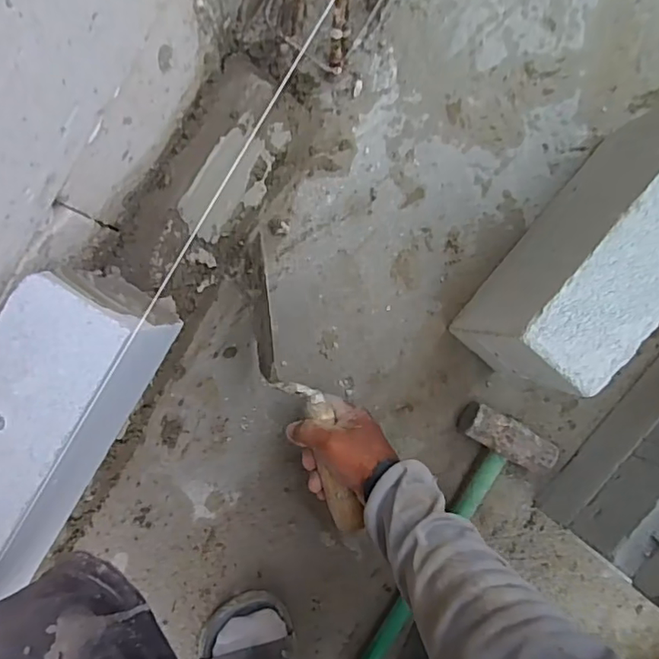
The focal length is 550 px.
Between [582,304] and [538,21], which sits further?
[538,21]

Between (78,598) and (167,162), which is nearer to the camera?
(78,598)

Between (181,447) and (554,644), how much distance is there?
1.332 feet

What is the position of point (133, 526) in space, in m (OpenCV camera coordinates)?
(-0.220, 0.222, 0.585)

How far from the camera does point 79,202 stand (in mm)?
428

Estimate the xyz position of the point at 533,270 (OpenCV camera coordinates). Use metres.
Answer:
(0.214, -0.057, 0.602)

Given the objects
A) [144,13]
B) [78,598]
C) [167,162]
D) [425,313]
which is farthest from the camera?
[425,313]

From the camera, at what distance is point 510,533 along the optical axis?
617 millimetres

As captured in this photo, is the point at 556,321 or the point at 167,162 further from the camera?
the point at 167,162

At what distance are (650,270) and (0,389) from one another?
0.46m

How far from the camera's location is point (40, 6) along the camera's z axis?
277mm

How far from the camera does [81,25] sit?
1.038ft

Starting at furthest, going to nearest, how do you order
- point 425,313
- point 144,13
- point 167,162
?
point 425,313 > point 167,162 > point 144,13

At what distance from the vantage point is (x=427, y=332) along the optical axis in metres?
0.60

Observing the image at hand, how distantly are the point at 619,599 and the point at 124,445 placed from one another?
60.0cm

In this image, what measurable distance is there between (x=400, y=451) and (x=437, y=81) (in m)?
0.39

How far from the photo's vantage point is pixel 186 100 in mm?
517

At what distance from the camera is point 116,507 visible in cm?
58.4

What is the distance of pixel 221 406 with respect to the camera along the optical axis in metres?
0.59

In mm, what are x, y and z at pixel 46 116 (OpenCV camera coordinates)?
(-163, -118, 330)

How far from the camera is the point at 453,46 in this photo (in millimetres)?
602

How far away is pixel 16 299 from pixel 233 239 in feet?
0.80

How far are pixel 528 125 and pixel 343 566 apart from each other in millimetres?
518
